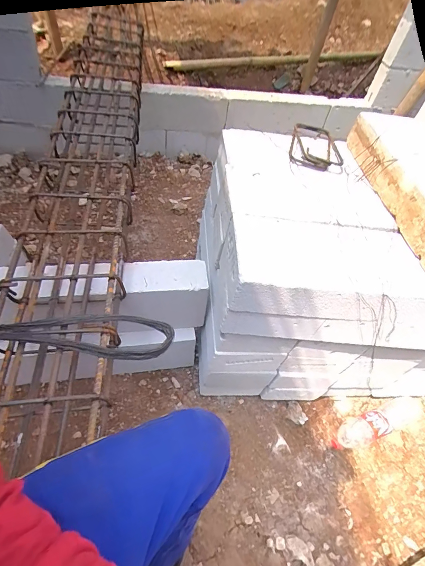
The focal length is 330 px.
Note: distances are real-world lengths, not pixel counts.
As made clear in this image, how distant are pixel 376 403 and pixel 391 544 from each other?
39.2 cm

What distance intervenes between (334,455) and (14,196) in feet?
5.538

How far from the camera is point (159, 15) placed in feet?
4.138

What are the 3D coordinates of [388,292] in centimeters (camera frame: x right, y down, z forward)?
(34.5, 1.9, 63.9)

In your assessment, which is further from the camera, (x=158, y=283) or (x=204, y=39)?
(x=204, y=39)

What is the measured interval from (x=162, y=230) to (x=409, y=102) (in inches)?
51.98

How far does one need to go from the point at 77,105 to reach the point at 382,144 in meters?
0.896

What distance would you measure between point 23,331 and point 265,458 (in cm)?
77.2

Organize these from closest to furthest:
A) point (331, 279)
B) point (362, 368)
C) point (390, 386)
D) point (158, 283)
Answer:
point (331, 279)
point (158, 283)
point (362, 368)
point (390, 386)

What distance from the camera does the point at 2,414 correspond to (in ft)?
1.781

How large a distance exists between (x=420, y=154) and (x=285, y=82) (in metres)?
1.472

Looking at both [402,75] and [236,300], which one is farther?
[402,75]

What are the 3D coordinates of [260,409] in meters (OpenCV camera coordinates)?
(0.158, 0.418, 1.074)

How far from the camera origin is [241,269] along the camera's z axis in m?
0.605

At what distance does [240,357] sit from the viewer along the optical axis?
0.844 m

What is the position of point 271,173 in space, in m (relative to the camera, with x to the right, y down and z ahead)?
(0.140, -0.259, 0.773)

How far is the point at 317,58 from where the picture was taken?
1.859 metres

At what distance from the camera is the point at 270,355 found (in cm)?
84.8

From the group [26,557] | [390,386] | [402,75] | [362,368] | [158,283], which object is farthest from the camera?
[402,75]

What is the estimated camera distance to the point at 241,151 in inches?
31.95

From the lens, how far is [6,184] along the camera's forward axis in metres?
1.518

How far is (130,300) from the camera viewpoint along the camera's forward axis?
0.796 meters

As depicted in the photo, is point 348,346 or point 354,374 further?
point 354,374
